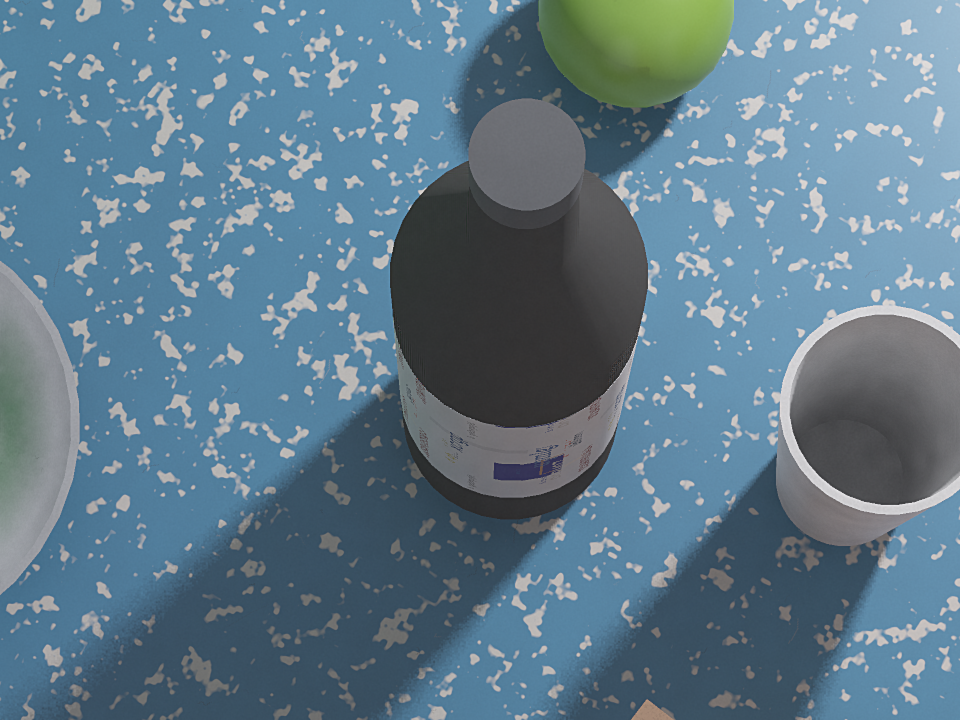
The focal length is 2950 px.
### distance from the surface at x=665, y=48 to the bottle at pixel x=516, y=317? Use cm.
Roughly 22.4 cm.

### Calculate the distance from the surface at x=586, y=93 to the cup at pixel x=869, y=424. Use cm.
Roughly 15.4 cm.

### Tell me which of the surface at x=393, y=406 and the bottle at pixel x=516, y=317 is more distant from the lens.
The surface at x=393, y=406.

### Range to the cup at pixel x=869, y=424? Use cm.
Roughly 104.0 cm.

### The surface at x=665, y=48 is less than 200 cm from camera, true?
Yes.

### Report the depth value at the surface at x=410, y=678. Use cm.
Roughly 102.4 cm.

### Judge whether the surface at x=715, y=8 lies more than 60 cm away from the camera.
Yes.

